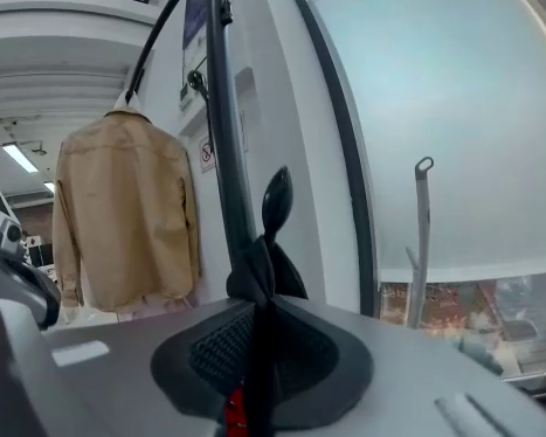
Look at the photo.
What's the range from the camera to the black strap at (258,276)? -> about 10.7 cm
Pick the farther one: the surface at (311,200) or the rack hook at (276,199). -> the surface at (311,200)
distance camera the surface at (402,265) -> about 52.6 cm
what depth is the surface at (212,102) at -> about 12.4 cm
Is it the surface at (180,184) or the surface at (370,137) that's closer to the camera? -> the surface at (370,137)
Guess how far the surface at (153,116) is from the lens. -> about 86.8 cm
